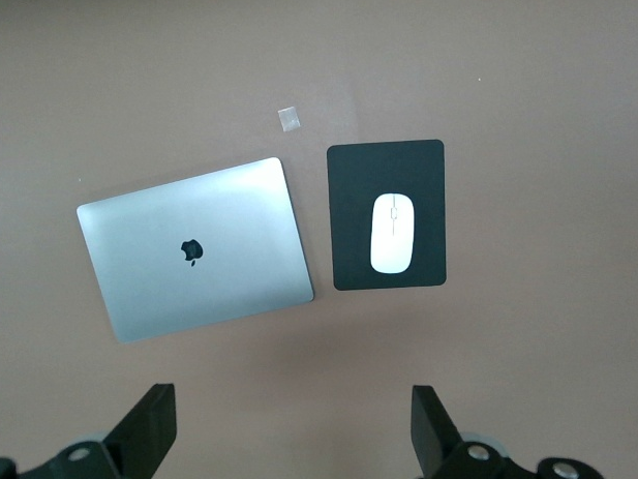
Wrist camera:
(1) If you stretched a string from the mouse at pixel (391, 234) straight to the surface at (312, 399), how long would it be? [cm] Answer in JSON.
Solution: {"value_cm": 28.0}
(2) How far from the camera would you say the mouse at pixel (391, 234) is? [cm] Answer in JSON.
Solution: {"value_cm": 56.7}
(3) Hey, which is nearer the camera, the surface at (89, 472) or the surface at (312, 399)? Answer in JSON.
Solution: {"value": "surface at (89, 472)"}
(4) Let me check the distance from the surface at (599, 95) to the surface at (589, 212). [cm] Answer in JSON.
Solution: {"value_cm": 15.8}
(5) depth of the surface at (589, 212)
[cm] Answer in JSON.
Solution: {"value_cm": 56.0}
(6) The surface at (234, 162) — depth? [cm] Answer in JSON.
Solution: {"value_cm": 56.6}
